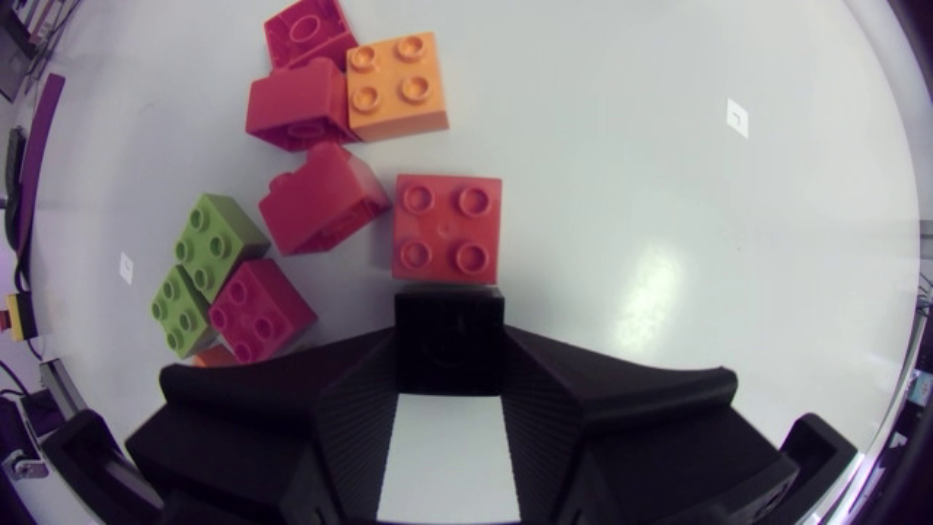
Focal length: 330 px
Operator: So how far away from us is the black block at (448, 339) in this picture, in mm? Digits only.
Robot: 91
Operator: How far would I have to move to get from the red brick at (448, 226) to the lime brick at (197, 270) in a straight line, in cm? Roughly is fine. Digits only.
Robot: 10
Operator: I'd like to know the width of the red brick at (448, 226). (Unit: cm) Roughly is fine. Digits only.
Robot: 3
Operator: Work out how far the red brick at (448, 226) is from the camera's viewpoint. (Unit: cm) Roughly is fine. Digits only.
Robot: 10
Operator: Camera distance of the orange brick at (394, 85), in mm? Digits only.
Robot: 96
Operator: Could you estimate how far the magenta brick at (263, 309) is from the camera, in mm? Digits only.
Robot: 101
